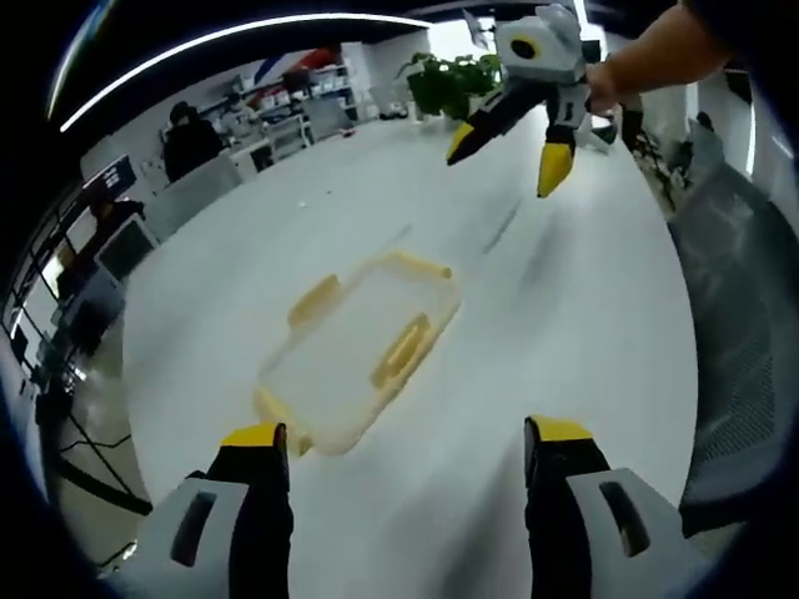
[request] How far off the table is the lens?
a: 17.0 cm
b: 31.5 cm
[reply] a: 17.0 cm
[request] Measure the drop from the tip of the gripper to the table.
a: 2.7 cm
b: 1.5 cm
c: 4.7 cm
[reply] c: 4.7 cm
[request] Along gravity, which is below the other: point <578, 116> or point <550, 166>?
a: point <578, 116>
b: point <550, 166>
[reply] b: point <550, 166>
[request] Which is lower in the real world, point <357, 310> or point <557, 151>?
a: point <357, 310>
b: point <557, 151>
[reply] a: point <357, 310>
